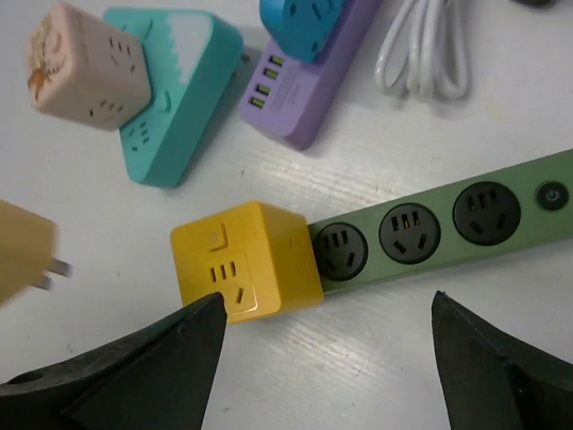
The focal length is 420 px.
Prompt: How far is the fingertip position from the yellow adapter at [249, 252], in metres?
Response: 0.077 m

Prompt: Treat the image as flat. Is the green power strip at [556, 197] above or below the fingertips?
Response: Above

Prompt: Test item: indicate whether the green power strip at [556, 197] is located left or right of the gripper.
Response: Right

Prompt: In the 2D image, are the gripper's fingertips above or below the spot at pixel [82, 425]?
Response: Above

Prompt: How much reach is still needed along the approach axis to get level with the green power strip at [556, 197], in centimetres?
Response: 8.6 cm

